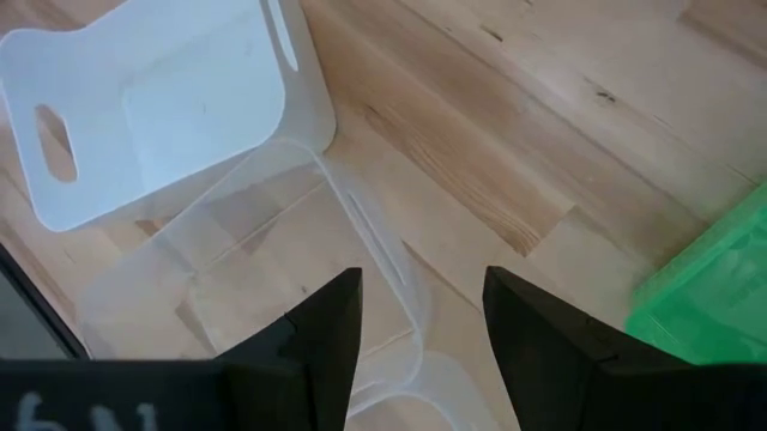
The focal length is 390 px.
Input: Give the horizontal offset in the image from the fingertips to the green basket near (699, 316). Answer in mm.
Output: Right: 161 mm.
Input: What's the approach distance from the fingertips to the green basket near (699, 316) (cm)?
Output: 8.7 cm.
